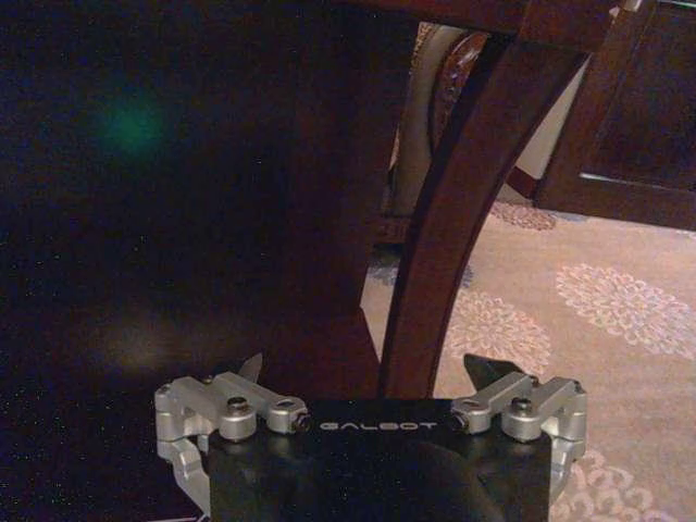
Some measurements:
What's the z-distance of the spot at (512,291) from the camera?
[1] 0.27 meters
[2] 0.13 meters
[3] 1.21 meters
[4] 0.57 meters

[3] 1.21 meters

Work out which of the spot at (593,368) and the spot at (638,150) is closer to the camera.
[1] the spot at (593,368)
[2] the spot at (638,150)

[1] the spot at (593,368)

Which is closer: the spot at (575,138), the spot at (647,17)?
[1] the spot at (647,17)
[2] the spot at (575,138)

[1] the spot at (647,17)

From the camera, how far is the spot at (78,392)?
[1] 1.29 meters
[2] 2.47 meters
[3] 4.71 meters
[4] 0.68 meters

[4] 0.68 meters

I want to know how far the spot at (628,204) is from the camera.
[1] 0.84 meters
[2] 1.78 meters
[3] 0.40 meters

[2] 1.78 meters

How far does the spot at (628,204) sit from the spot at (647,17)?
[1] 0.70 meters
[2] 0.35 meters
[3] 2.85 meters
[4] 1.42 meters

[1] 0.70 meters

